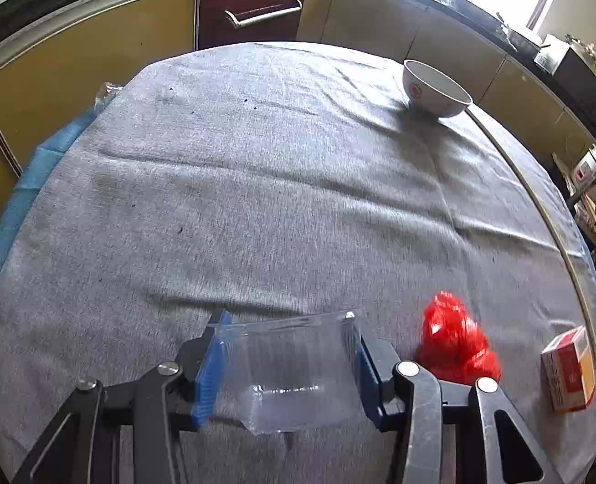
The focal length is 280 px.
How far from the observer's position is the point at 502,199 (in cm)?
29.6

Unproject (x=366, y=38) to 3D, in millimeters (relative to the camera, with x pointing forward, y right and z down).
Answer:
(1053, 340, -971)

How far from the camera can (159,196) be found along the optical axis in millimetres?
194

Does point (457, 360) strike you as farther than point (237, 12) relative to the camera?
No

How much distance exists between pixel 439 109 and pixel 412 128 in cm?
6.6

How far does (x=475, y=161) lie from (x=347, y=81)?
0.214 meters

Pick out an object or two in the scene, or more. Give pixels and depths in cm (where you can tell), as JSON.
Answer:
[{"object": "wrinkled grey tablecloth", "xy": [262, 205], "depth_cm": 20.9}, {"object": "clear plastic container", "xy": [290, 369]}]

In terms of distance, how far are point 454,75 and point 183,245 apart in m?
1.418

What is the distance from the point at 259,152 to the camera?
0.238 metres

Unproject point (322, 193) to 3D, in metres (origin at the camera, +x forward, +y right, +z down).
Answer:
(0.227, 0.020, -0.039)

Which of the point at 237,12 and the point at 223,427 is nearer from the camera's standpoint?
the point at 223,427

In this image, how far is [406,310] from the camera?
0.619ft

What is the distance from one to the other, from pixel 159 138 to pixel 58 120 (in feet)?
0.736

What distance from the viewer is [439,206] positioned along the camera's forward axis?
0.253 m

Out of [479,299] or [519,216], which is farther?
[519,216]

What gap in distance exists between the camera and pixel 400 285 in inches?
7.78

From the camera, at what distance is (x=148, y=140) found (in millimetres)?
221

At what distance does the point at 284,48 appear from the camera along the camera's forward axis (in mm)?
388
